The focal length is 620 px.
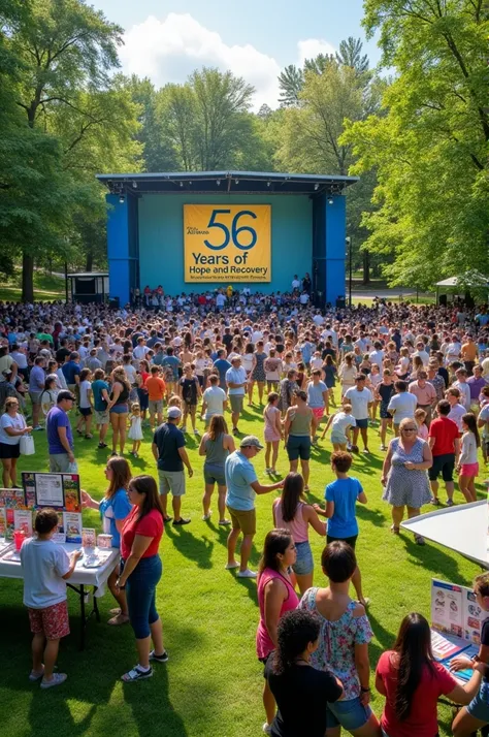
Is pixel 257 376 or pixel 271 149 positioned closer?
pixel 257 376

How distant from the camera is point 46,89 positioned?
3036 cm

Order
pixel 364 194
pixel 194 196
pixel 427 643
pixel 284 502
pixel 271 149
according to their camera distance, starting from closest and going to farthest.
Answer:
1. pixel 427 643
2. pixel 284 502
3. pixel 194 196
4. pixel 364 194
5. pixel 271 149

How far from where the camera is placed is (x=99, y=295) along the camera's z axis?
33000mm

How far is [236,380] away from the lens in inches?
428

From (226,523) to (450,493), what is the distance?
9.24ft

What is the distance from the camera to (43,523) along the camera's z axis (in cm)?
426

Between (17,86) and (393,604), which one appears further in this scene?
(17,86)

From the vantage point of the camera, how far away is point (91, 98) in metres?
31.3

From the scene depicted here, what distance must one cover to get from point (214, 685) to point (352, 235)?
142ft

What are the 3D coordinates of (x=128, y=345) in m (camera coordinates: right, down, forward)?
(-2.34, -0.47, 12.55)

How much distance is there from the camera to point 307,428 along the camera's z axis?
7.96 metres

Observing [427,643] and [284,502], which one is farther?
[284,502]

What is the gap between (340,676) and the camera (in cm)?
334

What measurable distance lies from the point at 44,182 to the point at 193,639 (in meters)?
19.5

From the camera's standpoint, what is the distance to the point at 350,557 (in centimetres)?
339

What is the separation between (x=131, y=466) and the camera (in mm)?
9492

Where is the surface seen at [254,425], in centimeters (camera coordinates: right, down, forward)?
(19, 110, 1200)

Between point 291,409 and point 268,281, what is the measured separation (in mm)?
24593

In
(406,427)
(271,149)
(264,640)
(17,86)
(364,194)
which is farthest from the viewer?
(271,149)

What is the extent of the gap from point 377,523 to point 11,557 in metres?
4.17

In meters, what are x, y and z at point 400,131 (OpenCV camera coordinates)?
(5.22, -7.91, 20.78)

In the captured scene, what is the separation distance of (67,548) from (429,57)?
64.1ft
